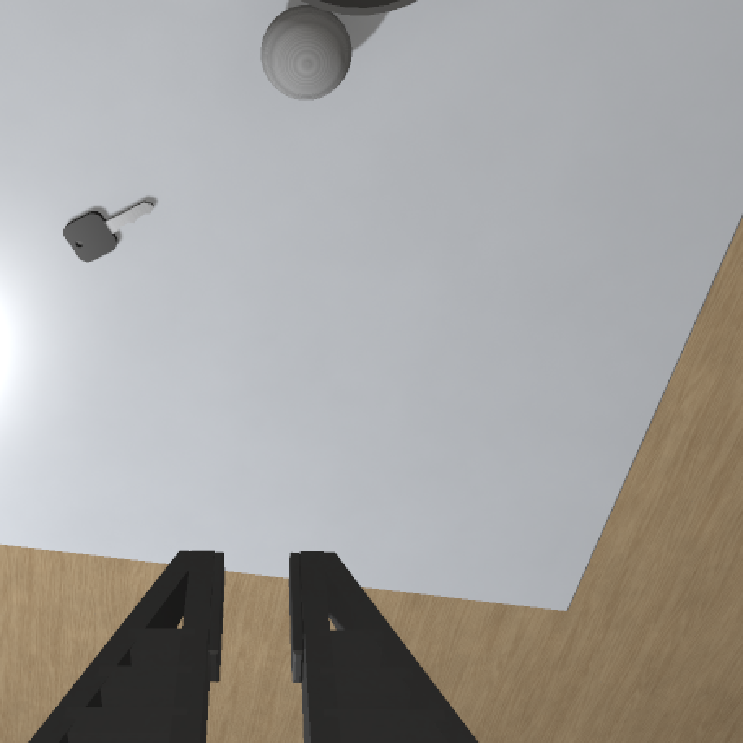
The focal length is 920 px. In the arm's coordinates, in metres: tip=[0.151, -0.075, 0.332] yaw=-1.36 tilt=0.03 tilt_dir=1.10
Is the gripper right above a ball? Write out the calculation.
Ball: at (306, 52)
Spot straight below the gripper: (276, 55)
Error right in the image ≈ 0.013 m
Error up in the image ≈ 0.002 m
Image right, in the arm's axes = (cos(yaw), sin(yaw)) = (cos(-1.36), sin(-1.36)) = (0.209, -0.978)
Image up, in the arm's axes = (-sin(yaw), cos(yaw)) = (0.978, 0.209)
Move = error right · image right + error up · image up = 0.013 · (0.209, -0.978) + 0.002 · (0.978, 0.209) = (0.005, -0.012) m
Goal = tip + move = (0.151, -0.075) + (0.005, -0.012) = (0.156, -0.087) m
Length of the move = √(0.005² + (-0.012)²) = 0.013 m
Lined up (within 0.02 m)? 0.013 < 0.02, so yes
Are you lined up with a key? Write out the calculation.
Key: at (99, 231)
Spot straight below the gripper: (276, 55)
Error right in the image ≈ -0.088 m
Error up in the image ≈ -0.097 m
Image right, in the arm's axes = (cos(yaw), sin(yaw)) = (cos(-1.36), sin(-1.36)) = (0.209, -0.978)
Image up, in the arm's axes = (-sin(yaw), cos(yaw)) = (0.978, 0.209)
Move = error right · image right + error up · image up = -0.088 · (0.209, -0.978) + (-0.097) · (0.978, 0.209) = (-0.113, 0.066) m
Goal = tip + move = (0.151, -0.075) + (-0.113, 0.066) = (0.038, -0.009) m
Length of the move = √((-0.113)² + 0.066²) = 0.131 m
Lined up (within 0.02 m)? 0.131 ≥ 0.02, so no
